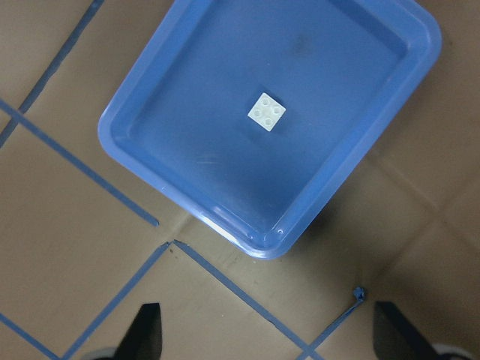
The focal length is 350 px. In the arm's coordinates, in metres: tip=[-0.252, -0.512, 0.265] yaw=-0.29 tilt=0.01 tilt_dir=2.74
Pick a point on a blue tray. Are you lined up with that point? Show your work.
Blue tray: at (342, 63)
Going straight down, the gripper lands at: (255, 202)
Error right in the image ≈ 0.105 m
Error up in the image ≈ 0.165 m
Image right, in the arm's axes = (cos(yaw), sin(yaw)) = (cos(-0.29), sin(-0.29)) = (0.958, -0.286)
Image up, in the arm's axes = (-sin(yaw), cos(yaw)) = (0.286, 0.958)
Move = error right × image right + error up × image up = 0.105 × (0.958, -0.286) + 0.165 × (0.286, 0.958) = (0.148, 0.128) m
Goal = tip + move = (-0.252, -0.512) + (0.148, 0.128) = (-0.104, -0.384) m
Distance to move = √(0.148² + 0.128²) = 0.196 m
Lined up (within 0.02 m)? 0.196 ≥ 0.02, so no
